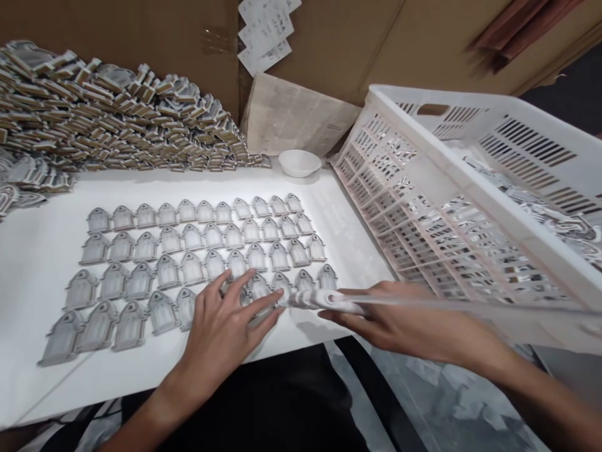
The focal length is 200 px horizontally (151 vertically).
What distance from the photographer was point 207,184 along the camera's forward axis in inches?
17.90

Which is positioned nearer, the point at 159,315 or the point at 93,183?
the point at 159,315

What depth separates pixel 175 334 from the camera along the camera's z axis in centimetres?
26.8

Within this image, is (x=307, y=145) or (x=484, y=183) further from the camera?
(x=307, y=145)

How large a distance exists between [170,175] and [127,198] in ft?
0.406

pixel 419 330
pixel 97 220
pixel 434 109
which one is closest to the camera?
pixel 419 330

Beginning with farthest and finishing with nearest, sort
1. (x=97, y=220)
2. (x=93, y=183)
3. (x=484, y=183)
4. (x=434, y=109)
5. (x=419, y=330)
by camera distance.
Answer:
(x=434, y=109) > (x=93, y=183) > (x=97, y=220) > (x=484, y=183) > (x=419, y=330)

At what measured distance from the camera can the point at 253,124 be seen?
17.05 inches

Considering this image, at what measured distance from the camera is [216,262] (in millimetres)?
345

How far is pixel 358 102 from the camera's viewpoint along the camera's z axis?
468mm

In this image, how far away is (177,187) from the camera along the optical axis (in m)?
0.429

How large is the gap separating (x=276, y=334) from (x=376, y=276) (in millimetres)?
230

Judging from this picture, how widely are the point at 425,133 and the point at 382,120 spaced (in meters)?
0.123

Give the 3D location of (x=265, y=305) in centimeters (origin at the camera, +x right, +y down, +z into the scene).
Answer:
(-5.3, 15.5, 28.9)

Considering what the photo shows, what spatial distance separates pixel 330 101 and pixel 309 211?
318 mm

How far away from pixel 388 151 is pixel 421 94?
206 mm

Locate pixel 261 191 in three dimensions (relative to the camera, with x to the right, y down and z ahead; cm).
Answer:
(-10.0, -11.5, 47.9)

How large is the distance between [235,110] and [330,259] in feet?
1.621

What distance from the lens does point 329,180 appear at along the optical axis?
572 millimetres

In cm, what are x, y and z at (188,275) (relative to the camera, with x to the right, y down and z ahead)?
(-19.2, 11.2, 31.9)

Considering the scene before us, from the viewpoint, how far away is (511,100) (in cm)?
48.1

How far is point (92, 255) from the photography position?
30.4 centimetres

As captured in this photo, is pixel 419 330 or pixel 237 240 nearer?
pixel 419 330
